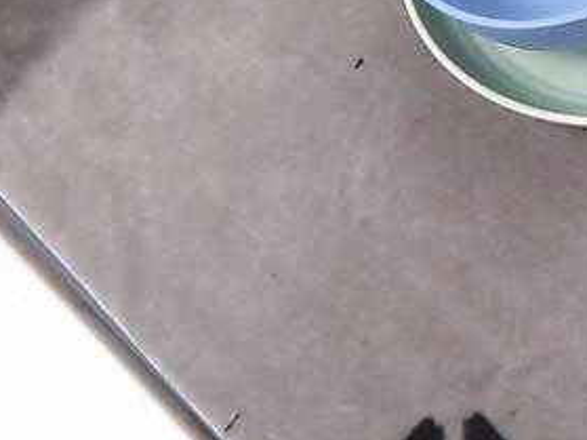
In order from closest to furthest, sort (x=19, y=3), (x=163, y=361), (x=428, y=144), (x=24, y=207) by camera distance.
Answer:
(x=428, y=144)
(x=163, y=361)
(x=24, y=207)
(x=19, y=3)

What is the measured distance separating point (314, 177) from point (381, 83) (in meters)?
0.05

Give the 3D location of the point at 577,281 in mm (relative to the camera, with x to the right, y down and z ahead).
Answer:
(101, 22, 329)

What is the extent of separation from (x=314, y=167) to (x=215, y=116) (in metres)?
0.06

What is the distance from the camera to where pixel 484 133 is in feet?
1.21

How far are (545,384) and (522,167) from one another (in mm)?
85

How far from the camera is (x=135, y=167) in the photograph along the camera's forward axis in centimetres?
45.4

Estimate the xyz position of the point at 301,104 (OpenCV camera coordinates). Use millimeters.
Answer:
(4, -51, 419)

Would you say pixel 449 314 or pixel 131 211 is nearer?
pixel 449 314

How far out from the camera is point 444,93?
38.5cm

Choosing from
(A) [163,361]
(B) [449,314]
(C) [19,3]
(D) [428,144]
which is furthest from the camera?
(C) [19,3]

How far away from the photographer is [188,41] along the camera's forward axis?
0.47 metres

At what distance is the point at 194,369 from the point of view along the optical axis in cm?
39.8

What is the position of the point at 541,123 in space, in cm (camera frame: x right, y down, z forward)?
(9.6, -3.8, 35.8)

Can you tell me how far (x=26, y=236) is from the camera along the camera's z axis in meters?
0.48

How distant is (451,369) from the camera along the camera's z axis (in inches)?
13.45

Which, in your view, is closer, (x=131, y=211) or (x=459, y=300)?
(x=459, y=300)

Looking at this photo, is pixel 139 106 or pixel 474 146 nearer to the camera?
pixel 474 146

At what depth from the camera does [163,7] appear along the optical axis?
48.3cm

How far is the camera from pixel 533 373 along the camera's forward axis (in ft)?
1.07

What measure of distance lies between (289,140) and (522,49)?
0.355ft

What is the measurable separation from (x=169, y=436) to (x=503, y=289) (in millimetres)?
148

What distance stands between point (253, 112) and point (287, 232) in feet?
0.21
